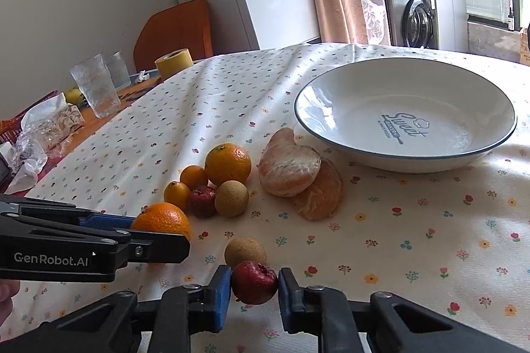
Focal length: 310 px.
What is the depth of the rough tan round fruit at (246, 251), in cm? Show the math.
Real size ≈ 2.5 cm
Endpoints: (224, 254), (264, 249)
Size in the image = √((264 − 224)² + (254 − 249)²) = 40 px
Distance = focal length × real size / size in the image = 310 × 2.5 / 40 = 19.4 cm
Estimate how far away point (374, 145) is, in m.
0.254
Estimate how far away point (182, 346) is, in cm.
6.3
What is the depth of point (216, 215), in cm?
24.7
